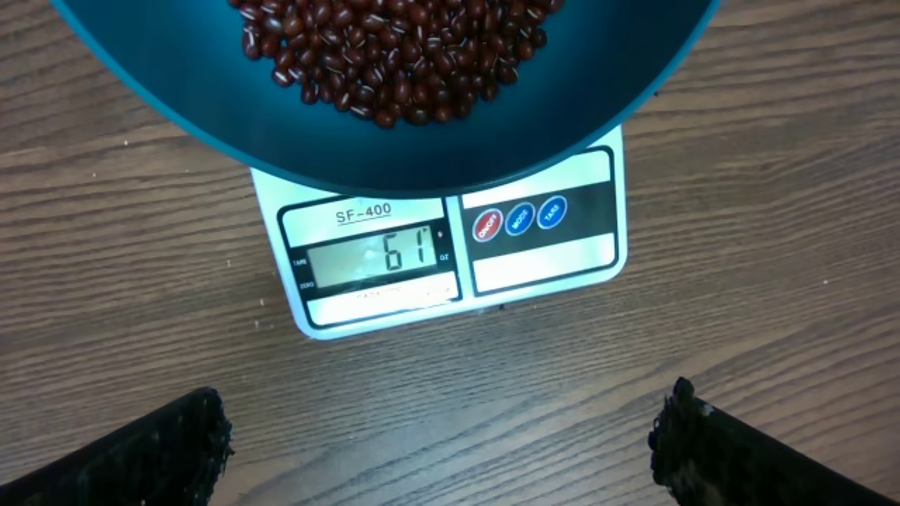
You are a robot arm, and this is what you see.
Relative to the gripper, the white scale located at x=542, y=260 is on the right.
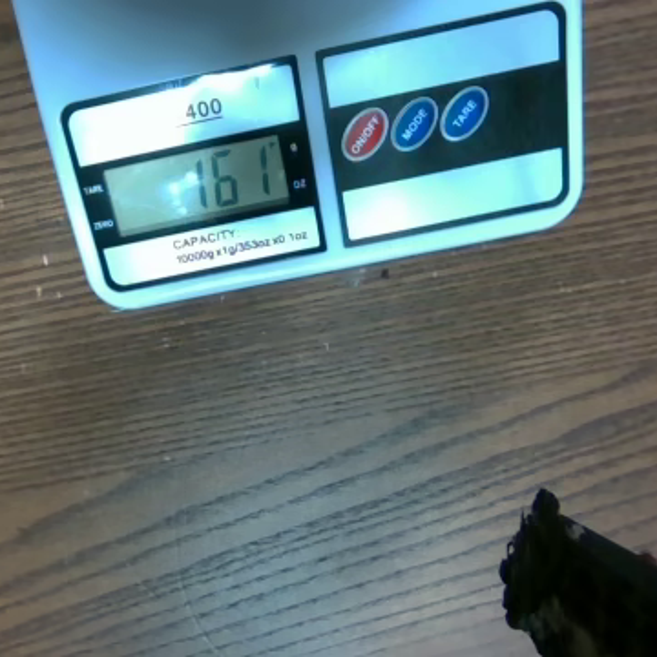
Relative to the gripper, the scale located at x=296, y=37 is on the right.
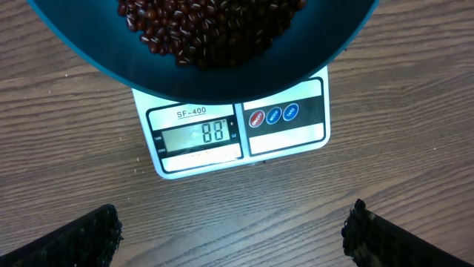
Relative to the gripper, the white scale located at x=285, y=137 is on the right.
